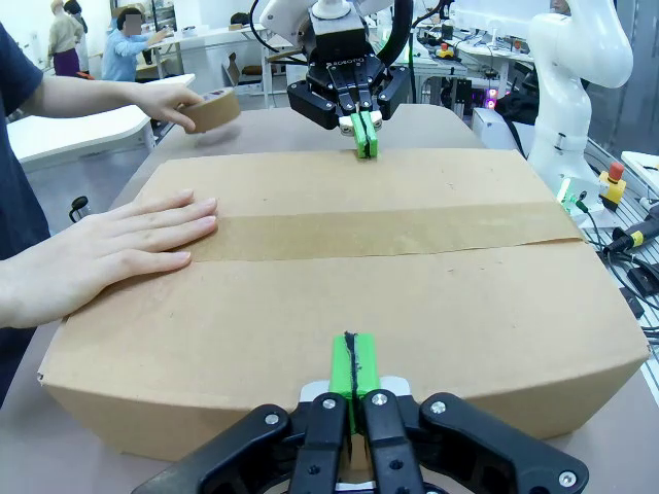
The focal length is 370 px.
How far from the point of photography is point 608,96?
2549 mm

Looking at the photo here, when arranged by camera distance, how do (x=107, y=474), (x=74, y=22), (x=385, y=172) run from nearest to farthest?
(x=107, y=474), (x=385, y=172), (x=74, y=22)

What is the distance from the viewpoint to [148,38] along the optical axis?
2616mm

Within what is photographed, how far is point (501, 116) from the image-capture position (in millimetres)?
1779

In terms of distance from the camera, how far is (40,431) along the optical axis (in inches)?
8.62

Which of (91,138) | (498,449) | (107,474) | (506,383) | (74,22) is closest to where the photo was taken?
(498,449)

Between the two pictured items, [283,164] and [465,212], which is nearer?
[465,212]

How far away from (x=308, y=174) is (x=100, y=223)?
0.167m

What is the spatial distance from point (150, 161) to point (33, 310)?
18.96 inches

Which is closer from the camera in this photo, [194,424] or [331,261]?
[194,424]

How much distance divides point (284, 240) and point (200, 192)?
0.100 metres

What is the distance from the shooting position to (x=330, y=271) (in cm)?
21.3

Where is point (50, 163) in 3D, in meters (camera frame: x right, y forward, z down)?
(-2.587, 2.738, -0.828)

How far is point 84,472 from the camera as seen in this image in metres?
0.199

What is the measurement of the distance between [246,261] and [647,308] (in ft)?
2.139

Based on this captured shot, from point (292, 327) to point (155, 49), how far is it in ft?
11.712

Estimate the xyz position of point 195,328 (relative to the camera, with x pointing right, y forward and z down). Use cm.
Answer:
(-6.9, 18.3, 4.0)

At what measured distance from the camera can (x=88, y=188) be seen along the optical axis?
2334 mm

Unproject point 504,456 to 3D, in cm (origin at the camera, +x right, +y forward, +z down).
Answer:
(4.7, 8.1, 5.4)

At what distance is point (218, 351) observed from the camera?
0.564 feet

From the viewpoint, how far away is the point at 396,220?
0.811 feet

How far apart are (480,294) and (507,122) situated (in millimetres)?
1875

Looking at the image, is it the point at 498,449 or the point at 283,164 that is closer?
the point at 498,449
